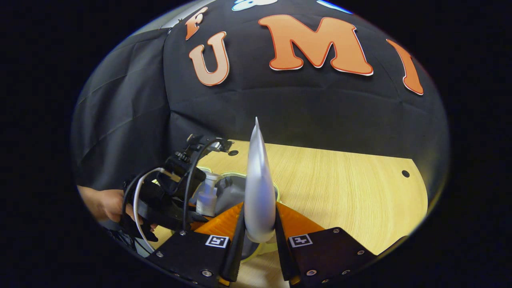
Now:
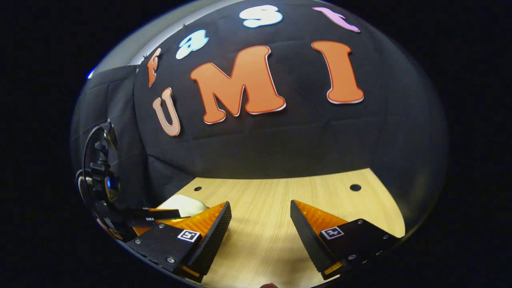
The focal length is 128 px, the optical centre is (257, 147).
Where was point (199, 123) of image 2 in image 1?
[259, 68]
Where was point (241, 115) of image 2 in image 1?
[323, 67]
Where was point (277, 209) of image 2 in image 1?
[344, 185]
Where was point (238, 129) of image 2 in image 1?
[314, 81]
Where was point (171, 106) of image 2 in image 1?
[222, 50]
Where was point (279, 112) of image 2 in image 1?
[364, 78]
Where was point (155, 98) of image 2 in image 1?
[194, 47]
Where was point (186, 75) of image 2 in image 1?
[249, 22]
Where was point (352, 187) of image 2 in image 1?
[403, 172]
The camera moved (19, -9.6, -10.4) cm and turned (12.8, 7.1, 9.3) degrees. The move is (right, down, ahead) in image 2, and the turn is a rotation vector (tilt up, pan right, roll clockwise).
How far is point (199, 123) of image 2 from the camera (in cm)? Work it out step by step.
Same point in image 1: (259, 68)
Lens distortion: too large to triangulate
Depth ~ 55.2 cm
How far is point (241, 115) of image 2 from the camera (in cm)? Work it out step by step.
Same point in image 1: (323, 67)
Lens distortion: too large to triangulate
Depth ~ 48.2 cm
